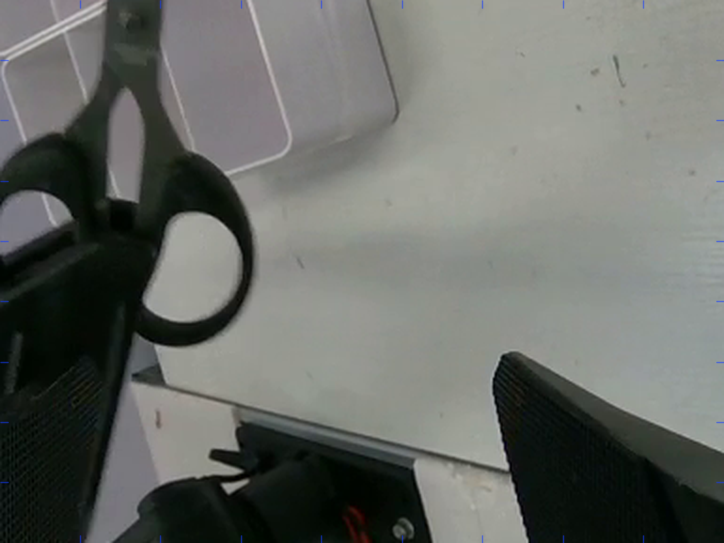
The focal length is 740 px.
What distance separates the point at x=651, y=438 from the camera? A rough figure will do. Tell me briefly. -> 10 centimetres, roughly.
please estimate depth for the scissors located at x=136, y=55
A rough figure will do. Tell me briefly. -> Around 15 centimetres.
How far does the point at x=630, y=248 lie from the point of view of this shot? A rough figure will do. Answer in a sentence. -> Its depth is about 30 centimetres.
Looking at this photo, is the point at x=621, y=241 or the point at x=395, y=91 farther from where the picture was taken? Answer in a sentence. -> The more distant is the point at x=395, y=91.
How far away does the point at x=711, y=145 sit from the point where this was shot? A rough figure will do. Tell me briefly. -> Looks like 27 centimetres.
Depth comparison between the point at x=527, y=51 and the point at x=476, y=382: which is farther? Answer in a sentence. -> The point at x=476, y=382 is more distant.
